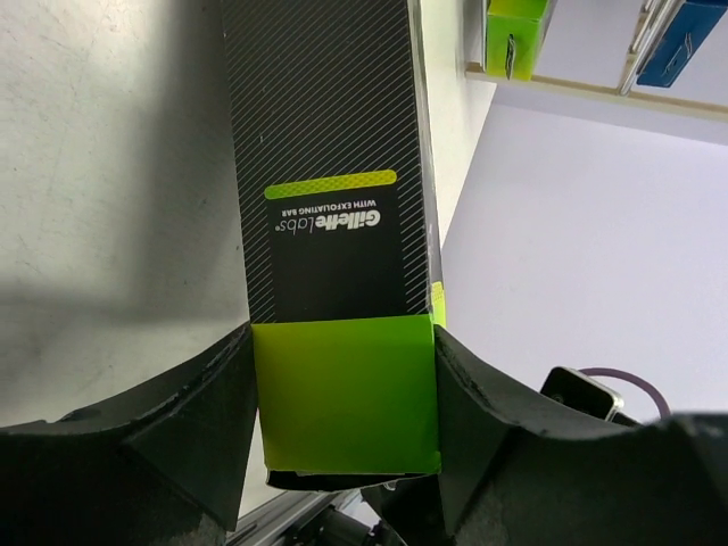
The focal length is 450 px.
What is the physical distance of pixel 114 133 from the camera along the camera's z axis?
13.8 centimetres

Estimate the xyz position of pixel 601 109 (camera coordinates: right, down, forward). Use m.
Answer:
(0.443, -0.311, 0.818)

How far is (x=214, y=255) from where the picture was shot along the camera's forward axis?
0.667 feet

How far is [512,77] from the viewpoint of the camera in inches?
20.85

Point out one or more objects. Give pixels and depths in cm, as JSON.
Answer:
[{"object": "box", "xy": [330, 228], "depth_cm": 12.5}]

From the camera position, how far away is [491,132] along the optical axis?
2.981 ft

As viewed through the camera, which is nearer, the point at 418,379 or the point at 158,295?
the point at 418,379

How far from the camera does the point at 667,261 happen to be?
782mm

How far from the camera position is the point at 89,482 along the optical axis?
0.177ft

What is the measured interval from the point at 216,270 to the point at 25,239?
0.090 m

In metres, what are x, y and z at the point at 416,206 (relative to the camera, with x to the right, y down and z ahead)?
(0.015, -0.019, 0.120)

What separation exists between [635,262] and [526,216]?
8.12 inches

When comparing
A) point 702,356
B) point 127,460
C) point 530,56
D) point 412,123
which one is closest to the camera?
point 127,460

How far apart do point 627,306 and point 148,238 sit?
831 millimetres

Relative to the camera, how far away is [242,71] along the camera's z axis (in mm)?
130

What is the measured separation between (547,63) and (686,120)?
10.11 inches

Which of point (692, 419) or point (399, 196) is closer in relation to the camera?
point (692, 419)

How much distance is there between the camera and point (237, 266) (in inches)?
8.77
